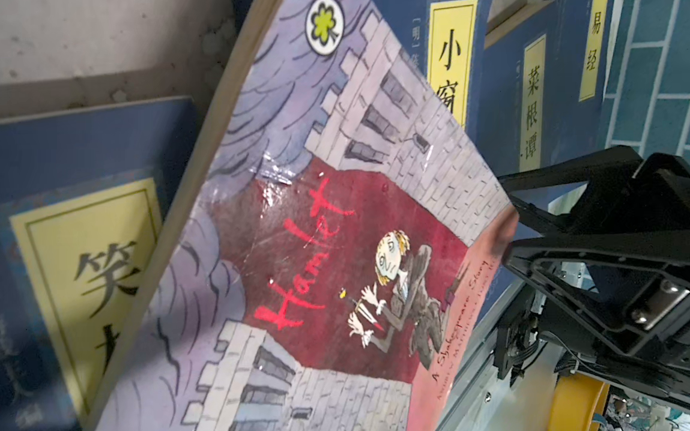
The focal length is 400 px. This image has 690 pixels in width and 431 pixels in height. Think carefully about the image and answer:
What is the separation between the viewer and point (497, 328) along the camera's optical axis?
0.41m

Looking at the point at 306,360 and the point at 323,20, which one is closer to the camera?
the point at 323,20

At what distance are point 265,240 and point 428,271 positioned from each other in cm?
9.6

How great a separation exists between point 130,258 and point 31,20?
0.05 metres

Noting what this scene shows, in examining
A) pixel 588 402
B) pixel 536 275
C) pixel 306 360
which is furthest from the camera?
pixel 588 402

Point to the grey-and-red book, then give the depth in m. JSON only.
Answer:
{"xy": [323, 248], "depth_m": 0.121}

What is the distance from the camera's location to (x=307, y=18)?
9.5 cm

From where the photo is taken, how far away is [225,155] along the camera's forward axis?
0.09 meters

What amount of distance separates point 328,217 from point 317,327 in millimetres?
34

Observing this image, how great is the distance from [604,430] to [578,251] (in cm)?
130.4

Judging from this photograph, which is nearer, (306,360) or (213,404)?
(213,404)

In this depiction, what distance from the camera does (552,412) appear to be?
0.82 m

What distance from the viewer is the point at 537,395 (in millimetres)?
671

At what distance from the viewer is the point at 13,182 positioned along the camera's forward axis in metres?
0.07

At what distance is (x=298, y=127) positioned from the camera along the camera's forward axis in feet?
0.34

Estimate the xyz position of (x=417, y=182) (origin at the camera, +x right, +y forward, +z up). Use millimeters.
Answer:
(25, 153, 10)

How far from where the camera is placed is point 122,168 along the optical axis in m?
0.08

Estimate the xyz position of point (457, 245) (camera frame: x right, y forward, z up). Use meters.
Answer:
(0.050, 0.193, -0.014)
